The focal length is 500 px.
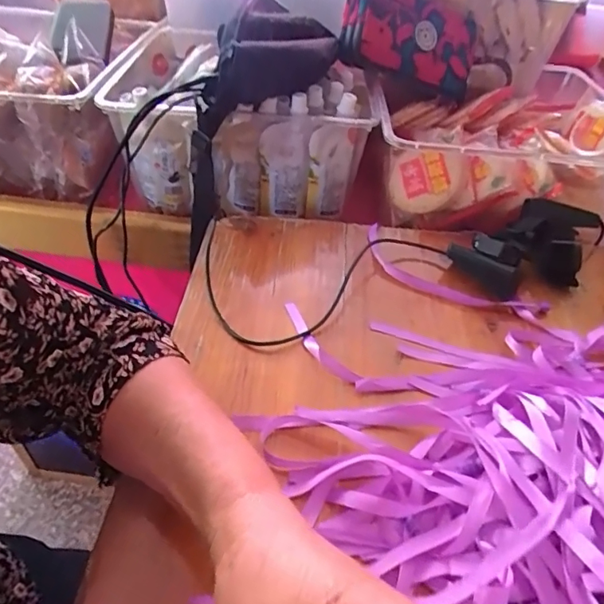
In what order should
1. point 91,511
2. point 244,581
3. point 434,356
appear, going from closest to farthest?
point 244,581 → point 434,356 → point 91,511

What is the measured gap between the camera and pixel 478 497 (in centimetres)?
29.9

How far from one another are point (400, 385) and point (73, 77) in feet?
1.628

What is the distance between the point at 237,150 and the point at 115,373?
34.3 centimetres

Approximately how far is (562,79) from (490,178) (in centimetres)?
34.5

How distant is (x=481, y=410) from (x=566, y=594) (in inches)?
4.86

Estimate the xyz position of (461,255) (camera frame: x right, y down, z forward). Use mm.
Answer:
(154, -45, 480)

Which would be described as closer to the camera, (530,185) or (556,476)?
(556,476)

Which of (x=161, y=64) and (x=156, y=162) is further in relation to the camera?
(x=161, y=64)

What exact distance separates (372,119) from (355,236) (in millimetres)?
122

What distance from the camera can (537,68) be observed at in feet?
2.494

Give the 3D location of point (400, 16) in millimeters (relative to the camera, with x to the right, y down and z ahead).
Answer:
(120, -350, 610)

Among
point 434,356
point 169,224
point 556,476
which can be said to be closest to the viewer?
point 556,476

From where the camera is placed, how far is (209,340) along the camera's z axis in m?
0.421

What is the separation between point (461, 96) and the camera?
69.6cm

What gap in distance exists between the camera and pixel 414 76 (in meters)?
0.656

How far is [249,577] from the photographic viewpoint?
0.170 meters

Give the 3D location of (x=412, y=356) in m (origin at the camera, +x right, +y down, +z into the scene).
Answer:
(0.090, 0.045, 0.408)

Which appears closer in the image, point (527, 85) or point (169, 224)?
point (169, 224)

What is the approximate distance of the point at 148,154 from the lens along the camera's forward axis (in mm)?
570

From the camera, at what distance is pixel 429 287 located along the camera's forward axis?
0.470 metres

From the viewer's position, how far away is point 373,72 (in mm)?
646

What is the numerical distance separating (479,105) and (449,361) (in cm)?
40.7
